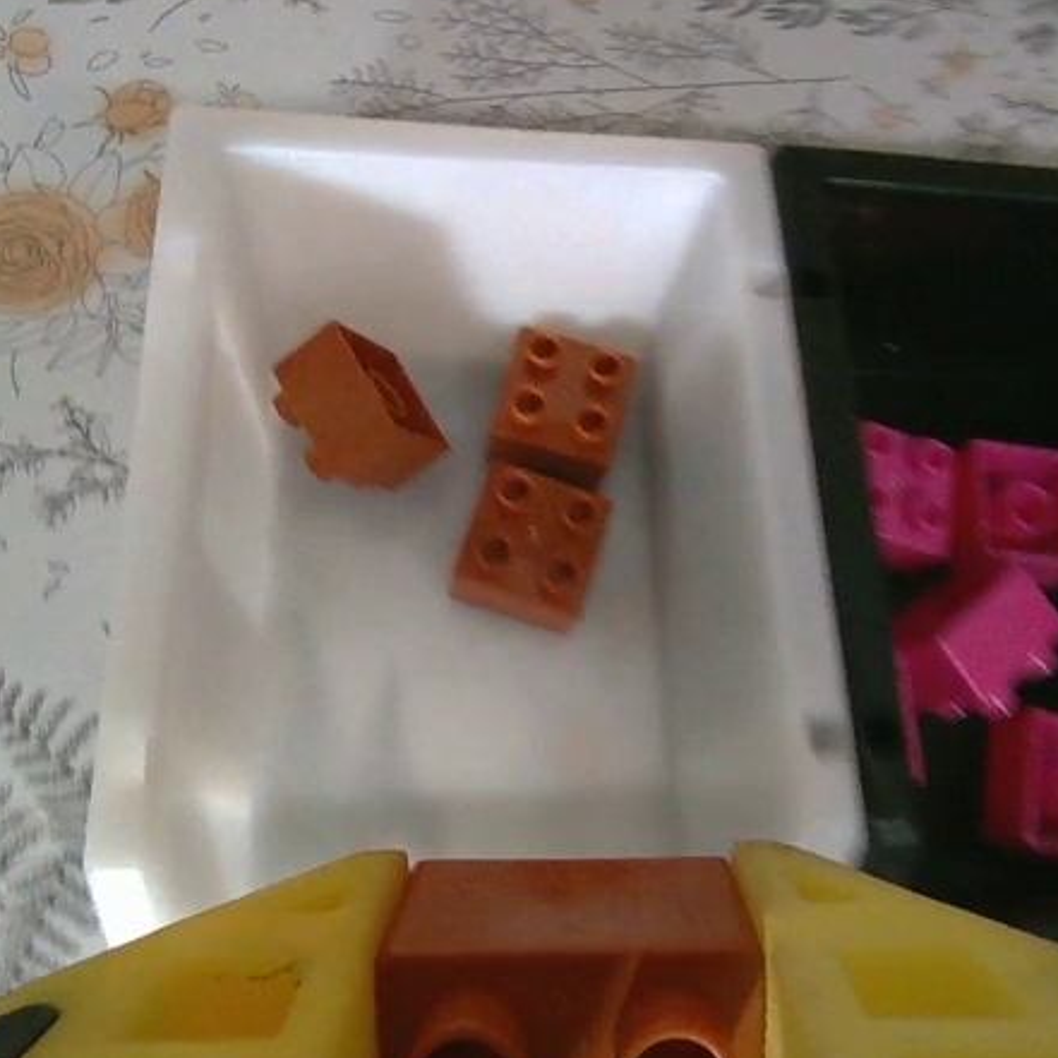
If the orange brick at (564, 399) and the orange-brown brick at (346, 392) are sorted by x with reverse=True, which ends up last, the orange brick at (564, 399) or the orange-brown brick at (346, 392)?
the orange-brown brick
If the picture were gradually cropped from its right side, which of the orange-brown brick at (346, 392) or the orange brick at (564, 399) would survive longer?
the orange-brown brick
